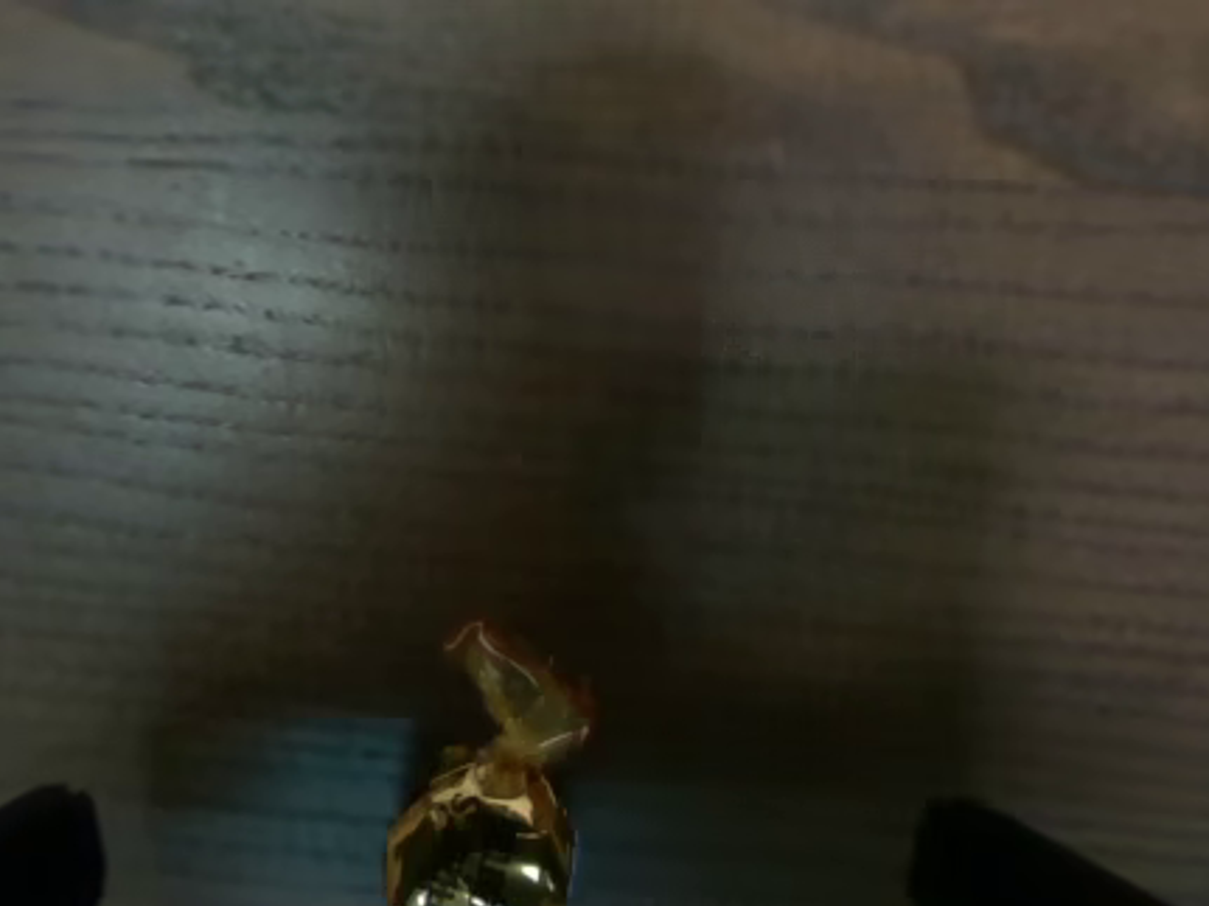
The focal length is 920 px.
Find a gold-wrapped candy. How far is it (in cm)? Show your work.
Location: (481, 840)
Opposite edges: (405, 811), (570, 831)
Apparent size = √((570 − 405)² + (831 − 811)²) = 166 px
Real size ≈ 1.8 cm
Depth = focal length × real size ÷ apparent size = 920 × 1.8 ÷ 166 = 10.0 cm
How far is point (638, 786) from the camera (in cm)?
11.3
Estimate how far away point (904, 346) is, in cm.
10.3
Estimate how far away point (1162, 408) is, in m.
0.10
